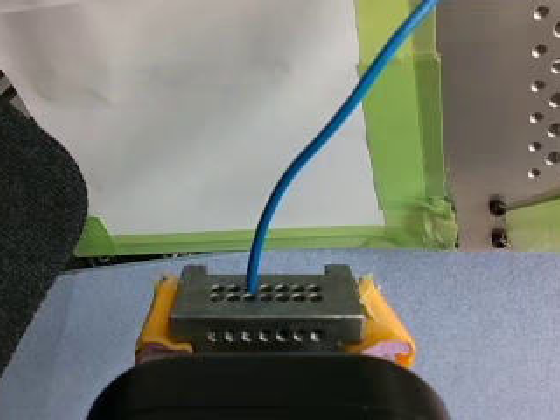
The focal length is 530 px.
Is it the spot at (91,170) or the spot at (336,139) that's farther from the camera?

spot at (91,170)

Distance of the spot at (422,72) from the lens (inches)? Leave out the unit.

11.7

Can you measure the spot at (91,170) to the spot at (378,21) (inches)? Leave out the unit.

10.1

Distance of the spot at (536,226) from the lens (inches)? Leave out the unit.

13.7

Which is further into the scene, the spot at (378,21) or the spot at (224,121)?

spot at (224,121)

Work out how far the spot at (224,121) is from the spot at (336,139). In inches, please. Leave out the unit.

3.0

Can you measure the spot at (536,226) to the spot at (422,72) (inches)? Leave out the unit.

5.2

